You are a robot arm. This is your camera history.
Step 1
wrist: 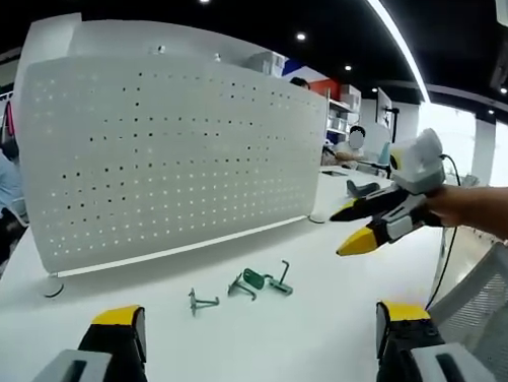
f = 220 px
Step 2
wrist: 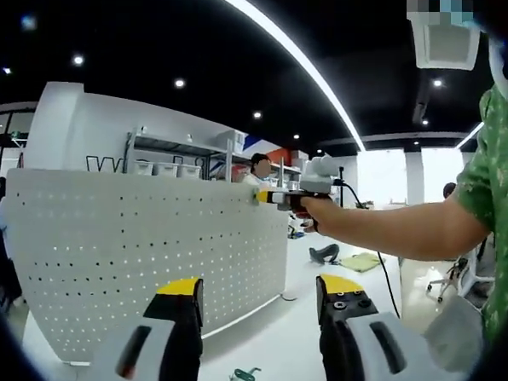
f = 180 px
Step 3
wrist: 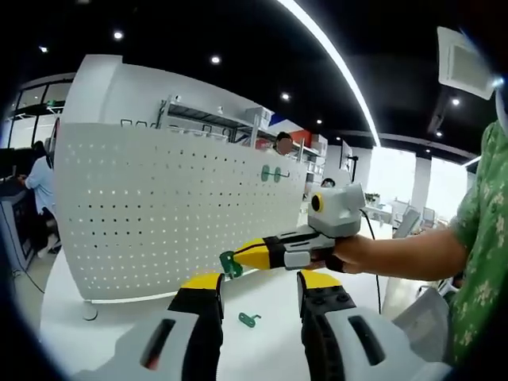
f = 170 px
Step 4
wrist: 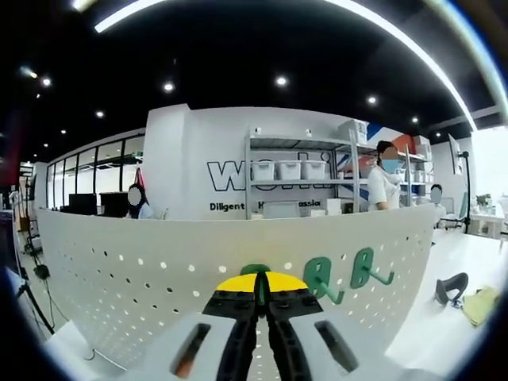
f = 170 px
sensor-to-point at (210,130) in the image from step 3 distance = 2.770 meters.
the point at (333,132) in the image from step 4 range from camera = 2.691 meters.
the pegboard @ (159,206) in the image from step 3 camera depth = 0.279 meters.
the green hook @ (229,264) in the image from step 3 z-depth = 0.208 meters.
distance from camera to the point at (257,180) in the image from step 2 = 1.838 meters.
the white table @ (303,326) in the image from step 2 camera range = 0.363 meters.
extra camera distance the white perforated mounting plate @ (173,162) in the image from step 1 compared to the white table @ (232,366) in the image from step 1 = 0.176 meters.
